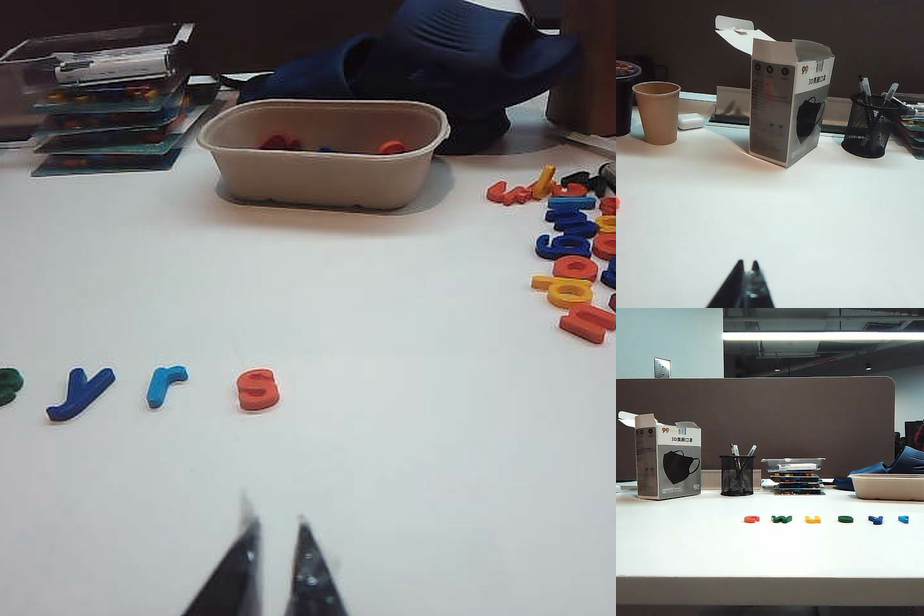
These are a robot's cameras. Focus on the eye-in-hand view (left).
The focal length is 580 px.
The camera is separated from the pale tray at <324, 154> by 40.6cm.
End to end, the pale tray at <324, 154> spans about 16.1cm.
